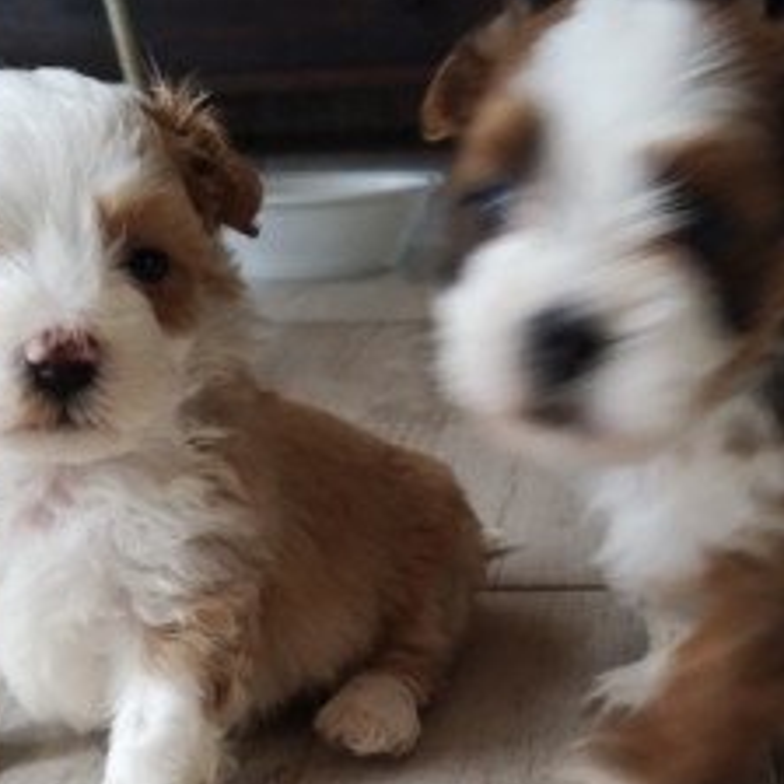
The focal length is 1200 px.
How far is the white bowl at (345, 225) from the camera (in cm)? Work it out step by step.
Edge pixels: (229, 235), (416, 235)
Actual span ≈ 13.2 cm
Span in pixels = 416 - 229 = 187 px
Distance = focal length * actual span / span in pixels = 1200 * 13.2 / 187 = 84.7 cm
